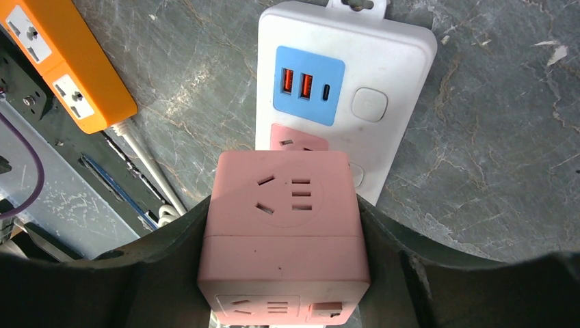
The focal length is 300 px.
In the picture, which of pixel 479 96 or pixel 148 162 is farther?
pixel 148 162

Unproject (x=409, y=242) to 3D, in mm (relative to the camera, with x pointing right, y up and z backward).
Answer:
(35, -22, -85)

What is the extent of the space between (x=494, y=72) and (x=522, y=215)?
0.084 meters

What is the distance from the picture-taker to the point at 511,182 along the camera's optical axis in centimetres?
15.5

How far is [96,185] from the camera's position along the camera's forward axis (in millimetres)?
376

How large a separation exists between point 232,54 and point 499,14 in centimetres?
13.9

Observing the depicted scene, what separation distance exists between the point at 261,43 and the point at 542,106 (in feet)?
0.428

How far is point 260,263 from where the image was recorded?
3.84 inches

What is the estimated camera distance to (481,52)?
129 millimetres

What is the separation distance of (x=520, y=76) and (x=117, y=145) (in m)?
0.333

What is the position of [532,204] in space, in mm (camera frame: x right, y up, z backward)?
(130, -21, -156)

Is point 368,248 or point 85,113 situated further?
point 85,113

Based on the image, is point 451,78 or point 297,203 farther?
point 451,78

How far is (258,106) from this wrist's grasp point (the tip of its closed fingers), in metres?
0.053

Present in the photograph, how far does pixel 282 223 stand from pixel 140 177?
0.269 m

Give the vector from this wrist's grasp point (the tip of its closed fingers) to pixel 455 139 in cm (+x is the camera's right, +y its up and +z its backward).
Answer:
(9.0, 3.0, -0.5)

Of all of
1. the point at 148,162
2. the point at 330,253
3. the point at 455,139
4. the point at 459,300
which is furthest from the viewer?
the point at 148,162

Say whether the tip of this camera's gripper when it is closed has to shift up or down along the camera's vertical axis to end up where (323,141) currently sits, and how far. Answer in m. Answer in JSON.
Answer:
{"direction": "up", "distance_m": 0.029}

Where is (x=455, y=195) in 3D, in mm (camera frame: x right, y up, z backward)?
(98, -18, -173)

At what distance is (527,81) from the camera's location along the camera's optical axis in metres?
0.128

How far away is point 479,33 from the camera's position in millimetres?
126

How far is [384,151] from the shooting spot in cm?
14.3

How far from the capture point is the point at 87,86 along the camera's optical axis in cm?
22.6

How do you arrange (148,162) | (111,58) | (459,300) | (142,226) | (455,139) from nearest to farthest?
(459,300), (455,139), (111,58), (148,162), (142,226)

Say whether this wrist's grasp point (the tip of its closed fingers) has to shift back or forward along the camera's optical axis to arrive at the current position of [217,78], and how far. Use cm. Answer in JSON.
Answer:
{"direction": "forward", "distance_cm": 5.3}

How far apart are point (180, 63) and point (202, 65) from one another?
2.0cm

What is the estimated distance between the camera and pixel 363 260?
101 mm
